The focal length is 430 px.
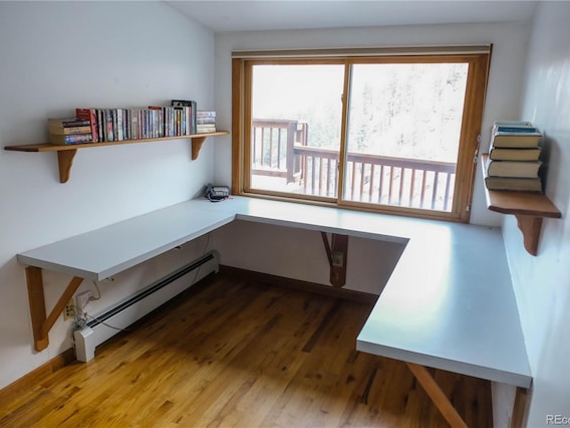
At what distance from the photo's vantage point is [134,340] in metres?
2.73

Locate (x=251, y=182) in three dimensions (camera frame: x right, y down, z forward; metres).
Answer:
(-0.28, -0.26, 3.57)

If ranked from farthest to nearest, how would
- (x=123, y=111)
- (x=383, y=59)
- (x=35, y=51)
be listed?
(x=383, y=59) → (x=123, y=111) → (x=35, y=51)

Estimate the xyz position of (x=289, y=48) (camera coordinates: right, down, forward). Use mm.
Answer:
(33, -1192, 3103)

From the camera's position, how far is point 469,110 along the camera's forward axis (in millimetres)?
2759

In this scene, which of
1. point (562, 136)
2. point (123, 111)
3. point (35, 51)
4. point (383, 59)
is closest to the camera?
point (562, 136)

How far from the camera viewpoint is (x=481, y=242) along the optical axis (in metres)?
2.52

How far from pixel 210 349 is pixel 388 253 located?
143cm

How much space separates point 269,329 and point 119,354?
0.95 metres

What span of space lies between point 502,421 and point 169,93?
2.66m

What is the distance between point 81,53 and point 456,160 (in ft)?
7.74

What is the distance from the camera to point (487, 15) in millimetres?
2492

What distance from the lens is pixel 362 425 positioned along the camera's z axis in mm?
2070

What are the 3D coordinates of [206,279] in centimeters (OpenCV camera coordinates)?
(-66, 56, 364)

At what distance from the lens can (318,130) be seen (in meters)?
3.26

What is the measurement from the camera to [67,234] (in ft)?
7.70

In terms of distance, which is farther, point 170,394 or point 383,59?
point 383,59

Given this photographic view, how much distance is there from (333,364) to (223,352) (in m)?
0.68

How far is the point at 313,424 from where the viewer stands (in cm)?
207

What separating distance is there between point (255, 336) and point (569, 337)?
84.4 inches

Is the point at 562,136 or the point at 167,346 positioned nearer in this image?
the point at 562,136

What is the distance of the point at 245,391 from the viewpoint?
229 cm

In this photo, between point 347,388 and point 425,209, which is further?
point 425,209
